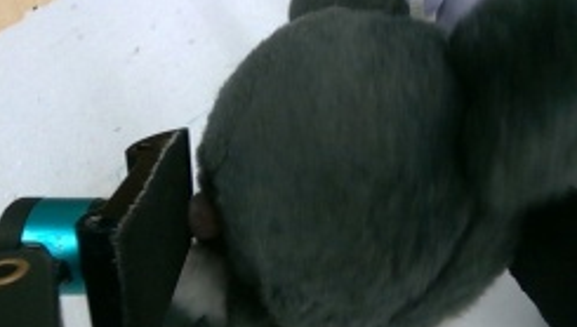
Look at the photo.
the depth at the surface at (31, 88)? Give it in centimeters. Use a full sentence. The range from the camera to the surface at (31, 88) is 27.7 centimeters.
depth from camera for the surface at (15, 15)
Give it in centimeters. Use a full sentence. The distance from the camera to the surface at (15, 15) is 33.4 centimeters.
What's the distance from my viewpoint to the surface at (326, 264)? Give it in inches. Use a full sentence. The camera is separated from the surface at (326, 264) by 3.2 inches.
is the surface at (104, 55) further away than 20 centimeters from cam Yes
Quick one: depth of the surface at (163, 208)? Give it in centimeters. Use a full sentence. The z-distance from the camera to the surface at (163, 208) is 8.9 centimeters.
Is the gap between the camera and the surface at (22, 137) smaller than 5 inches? No
